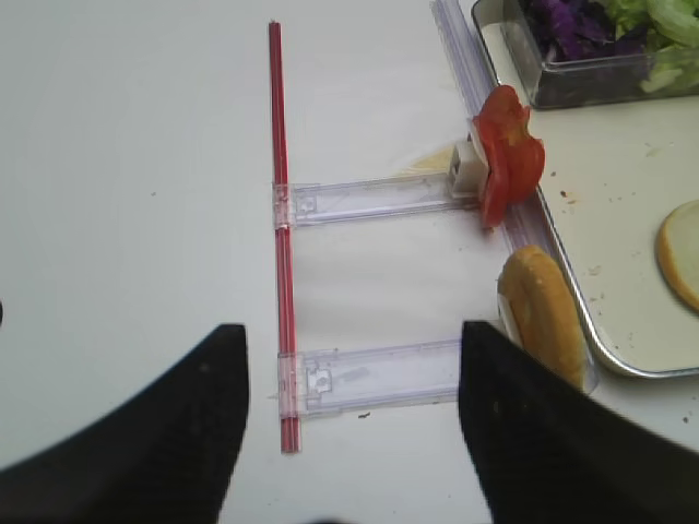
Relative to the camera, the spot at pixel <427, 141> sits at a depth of 39.1 cm.
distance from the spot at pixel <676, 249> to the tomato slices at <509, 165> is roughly 11.6 cm
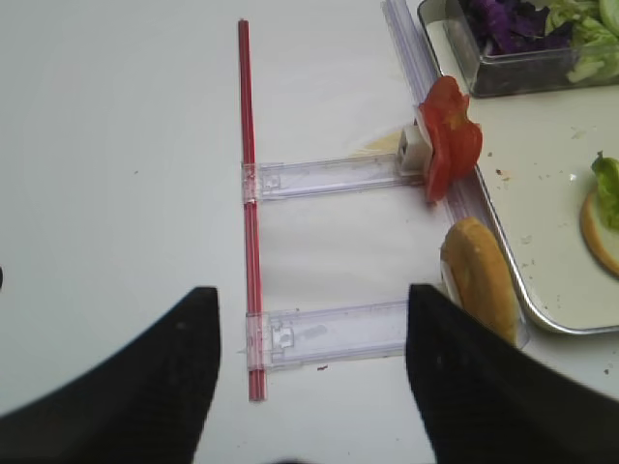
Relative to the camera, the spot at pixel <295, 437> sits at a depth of 28.2 cm.
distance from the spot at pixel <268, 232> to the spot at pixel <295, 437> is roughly 13.7 cm
